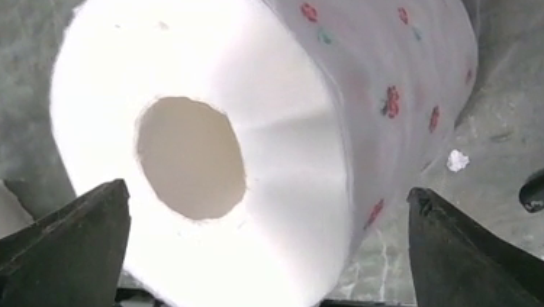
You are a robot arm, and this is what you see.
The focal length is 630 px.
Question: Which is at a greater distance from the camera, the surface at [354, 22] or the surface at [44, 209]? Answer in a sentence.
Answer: Depth comparison of the surface at [354, 22] and the surface at [44, 209]: the farther is the surface at [44, 209].

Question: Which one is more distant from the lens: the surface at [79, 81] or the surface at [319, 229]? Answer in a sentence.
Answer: Checking the surface at [79, 81] against the surface at [319, 229], the farther from the camera turns out to be the surface at [79, 81].

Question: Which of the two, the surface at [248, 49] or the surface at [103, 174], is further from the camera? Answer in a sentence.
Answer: Checking the surface at [248, 49] against the surface at [103, 174], the farther from the camera turns out to be the surface at [103, 174].

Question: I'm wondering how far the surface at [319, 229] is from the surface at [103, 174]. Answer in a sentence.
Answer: The distance separating the surface at [103, 174] and the surface at [319, 229] is roughly 0.077 m.

